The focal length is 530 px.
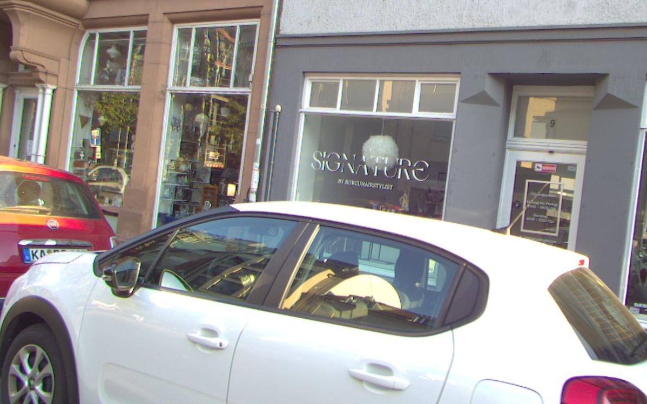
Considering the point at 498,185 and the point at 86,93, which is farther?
the point at 86,93

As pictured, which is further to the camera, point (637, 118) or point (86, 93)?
point (86, 93)

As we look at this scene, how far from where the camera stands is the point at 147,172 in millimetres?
9374

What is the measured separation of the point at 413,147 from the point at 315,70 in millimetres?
4320

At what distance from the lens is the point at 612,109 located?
541cm

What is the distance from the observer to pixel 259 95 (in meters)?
8.05

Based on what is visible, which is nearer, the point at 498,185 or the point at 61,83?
the point at 498,185

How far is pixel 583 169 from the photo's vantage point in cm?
599

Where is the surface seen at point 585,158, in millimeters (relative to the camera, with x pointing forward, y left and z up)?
(5982, -3084, 493)

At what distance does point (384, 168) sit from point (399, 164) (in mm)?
544

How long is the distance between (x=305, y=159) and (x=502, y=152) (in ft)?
9.61

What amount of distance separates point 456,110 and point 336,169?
2924 mm

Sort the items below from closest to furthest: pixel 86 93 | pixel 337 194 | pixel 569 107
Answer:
pixel 569 107 → pixel 337 194 → pixel 86 93

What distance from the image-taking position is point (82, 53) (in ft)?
35.4

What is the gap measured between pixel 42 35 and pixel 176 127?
120 inches

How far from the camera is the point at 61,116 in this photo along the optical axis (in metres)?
10.7

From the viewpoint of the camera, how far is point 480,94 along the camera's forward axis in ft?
20.1

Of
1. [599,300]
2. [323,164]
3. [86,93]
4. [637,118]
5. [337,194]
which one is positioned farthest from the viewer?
[86,93]

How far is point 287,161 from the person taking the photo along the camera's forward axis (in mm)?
7658

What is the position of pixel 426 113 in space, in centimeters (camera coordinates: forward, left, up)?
(661, -130, 108)

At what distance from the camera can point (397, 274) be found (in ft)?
11.4

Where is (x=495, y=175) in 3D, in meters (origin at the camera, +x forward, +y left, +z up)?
(6.23, -2.07, 0.31)

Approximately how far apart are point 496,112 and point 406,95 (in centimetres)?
131
